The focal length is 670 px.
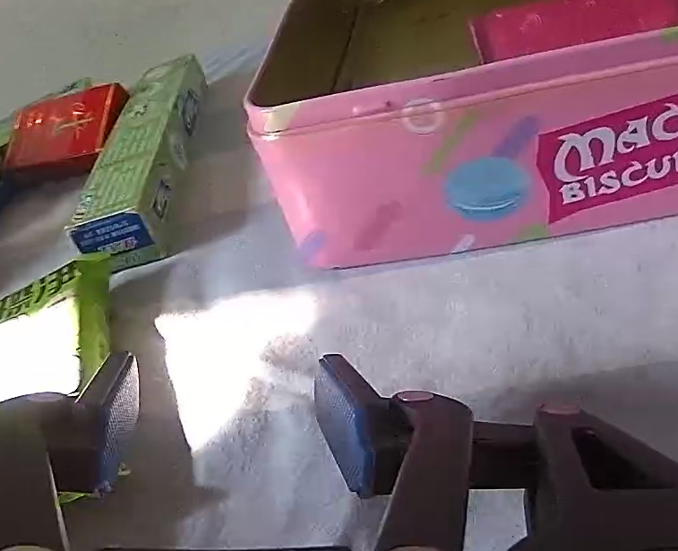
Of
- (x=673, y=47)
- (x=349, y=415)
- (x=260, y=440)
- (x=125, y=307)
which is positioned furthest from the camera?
(x=125, y=307)

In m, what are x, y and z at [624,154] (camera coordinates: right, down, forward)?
(0.095, -0.037, 0.202)

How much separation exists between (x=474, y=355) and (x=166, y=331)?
0.411 feet

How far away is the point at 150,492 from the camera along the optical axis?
0.203m

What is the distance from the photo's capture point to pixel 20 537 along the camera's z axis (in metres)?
0.059

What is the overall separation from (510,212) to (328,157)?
66 millimetres

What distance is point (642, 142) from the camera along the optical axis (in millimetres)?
198

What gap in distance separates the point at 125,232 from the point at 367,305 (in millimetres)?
121

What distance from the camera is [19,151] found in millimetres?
403

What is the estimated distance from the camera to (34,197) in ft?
1.330

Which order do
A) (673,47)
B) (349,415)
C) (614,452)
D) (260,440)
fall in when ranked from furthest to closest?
(260,440), (673,47), (349,415), (614,452)

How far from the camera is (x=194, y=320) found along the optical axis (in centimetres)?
26.1

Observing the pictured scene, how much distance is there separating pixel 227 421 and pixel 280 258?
0.266 feet

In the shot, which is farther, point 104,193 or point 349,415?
point 104,193

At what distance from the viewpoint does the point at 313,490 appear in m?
0.187

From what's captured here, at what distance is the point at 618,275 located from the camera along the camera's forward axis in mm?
208

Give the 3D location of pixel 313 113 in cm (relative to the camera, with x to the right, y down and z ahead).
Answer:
(-0.8, -5.2, 21.1)

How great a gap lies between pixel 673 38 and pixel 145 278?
0.236 m

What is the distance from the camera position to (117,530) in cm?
19.4

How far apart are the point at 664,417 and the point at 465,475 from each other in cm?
11.6

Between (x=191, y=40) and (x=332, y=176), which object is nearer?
(x=332, y=176)

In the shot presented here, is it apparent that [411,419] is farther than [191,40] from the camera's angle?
No

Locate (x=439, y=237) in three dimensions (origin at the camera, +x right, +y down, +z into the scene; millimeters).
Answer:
(36, -13, 237)
